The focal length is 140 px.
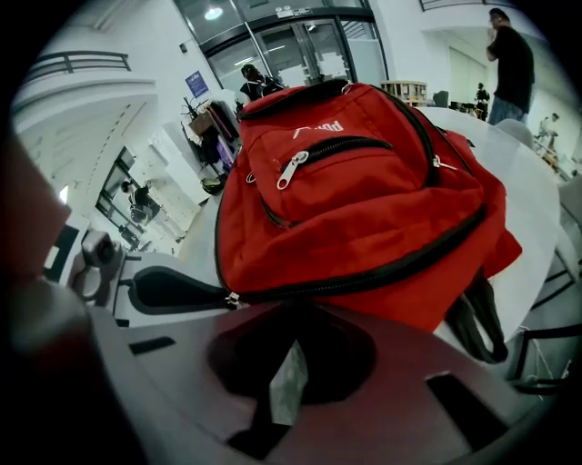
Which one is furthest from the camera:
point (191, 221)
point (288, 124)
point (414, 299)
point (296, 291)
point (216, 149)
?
point (191, 221)

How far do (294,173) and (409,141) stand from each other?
0.142 m

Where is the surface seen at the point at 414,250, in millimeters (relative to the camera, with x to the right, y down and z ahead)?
(89, 13, 85)

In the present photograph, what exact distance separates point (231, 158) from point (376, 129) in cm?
251.0

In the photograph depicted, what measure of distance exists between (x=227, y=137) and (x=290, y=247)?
261.3 centimetres

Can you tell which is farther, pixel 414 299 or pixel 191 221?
pixel 191 221

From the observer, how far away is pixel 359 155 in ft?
0.377

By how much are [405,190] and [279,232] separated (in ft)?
0.445

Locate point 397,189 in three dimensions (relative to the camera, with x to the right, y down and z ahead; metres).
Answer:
(0.099, -0.042, 0.114)

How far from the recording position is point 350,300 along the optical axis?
91 millimetres

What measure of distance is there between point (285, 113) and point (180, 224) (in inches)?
116.95

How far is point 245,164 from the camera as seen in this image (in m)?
0.244

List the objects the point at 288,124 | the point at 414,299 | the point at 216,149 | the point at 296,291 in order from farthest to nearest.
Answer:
the point at 216,149, the point at 288,124, the point at 296,291, the point at 414,299

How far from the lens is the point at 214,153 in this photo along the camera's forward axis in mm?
1922

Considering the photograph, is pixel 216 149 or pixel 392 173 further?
pixel 216 149

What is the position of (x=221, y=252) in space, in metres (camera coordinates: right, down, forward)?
(-0.080, 0.022, 0.135)

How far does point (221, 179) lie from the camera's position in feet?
7.690

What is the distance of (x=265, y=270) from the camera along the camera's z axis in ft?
0.349

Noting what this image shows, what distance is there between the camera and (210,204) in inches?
91.45

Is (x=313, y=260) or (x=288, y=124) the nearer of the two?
(x=313, y=260)

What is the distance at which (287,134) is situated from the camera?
14.8cm

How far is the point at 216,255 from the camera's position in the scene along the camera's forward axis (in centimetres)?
13.5

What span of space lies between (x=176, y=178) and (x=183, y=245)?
1268mm
